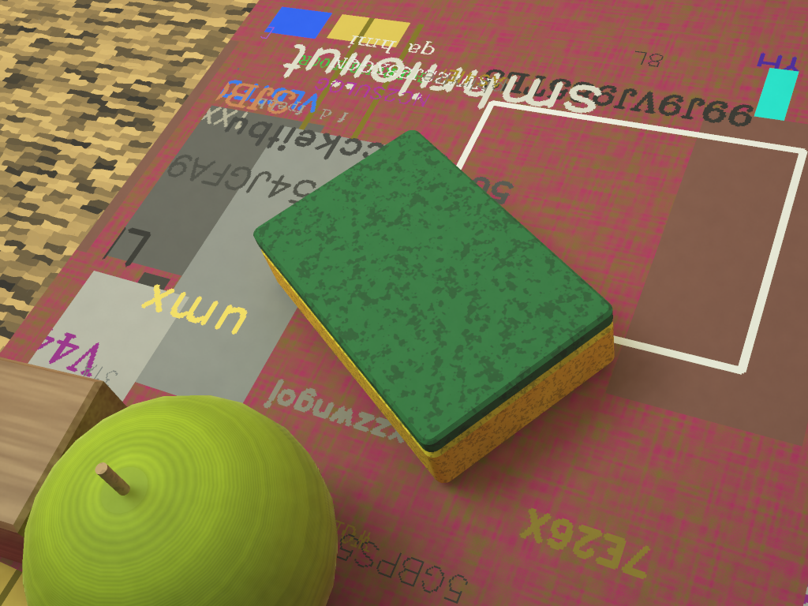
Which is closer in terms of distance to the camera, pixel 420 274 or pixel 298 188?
pixel 420 274

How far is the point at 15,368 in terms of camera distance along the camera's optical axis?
0.243 metres

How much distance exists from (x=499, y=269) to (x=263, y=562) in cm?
10.3

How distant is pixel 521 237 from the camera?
0.255 metres

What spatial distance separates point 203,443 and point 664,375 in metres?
0.125

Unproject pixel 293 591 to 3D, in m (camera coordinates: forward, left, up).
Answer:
(0.193, 0.023, -0.060)

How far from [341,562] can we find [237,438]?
58 mm

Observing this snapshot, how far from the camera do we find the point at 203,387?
0.914ft

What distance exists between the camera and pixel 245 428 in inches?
8.00

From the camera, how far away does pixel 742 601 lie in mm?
214

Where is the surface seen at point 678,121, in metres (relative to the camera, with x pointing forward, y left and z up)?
(0.301, -0.089, 0.059)

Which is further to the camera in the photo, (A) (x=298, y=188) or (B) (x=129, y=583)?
(A) (x=298, y=188)

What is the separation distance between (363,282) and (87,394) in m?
0.077

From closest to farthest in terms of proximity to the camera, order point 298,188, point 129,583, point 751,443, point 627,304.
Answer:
1. point 129,583
2. point 751,443
3. point 627,304
4. point 298,188

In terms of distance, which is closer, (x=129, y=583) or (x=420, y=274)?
(x=129, y=583)

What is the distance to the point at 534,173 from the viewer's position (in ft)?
0.986

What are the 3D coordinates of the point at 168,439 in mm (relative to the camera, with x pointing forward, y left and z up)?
(195, 49, -28)

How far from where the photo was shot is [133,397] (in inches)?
11.09

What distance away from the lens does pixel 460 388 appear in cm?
23.1

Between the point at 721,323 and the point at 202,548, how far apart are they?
15.2 centimetres

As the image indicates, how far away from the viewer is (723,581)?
0.217m

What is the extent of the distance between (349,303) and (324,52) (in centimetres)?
14.2

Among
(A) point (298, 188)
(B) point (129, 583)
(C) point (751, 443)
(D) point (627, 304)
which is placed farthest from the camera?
(A) point (298, 188)
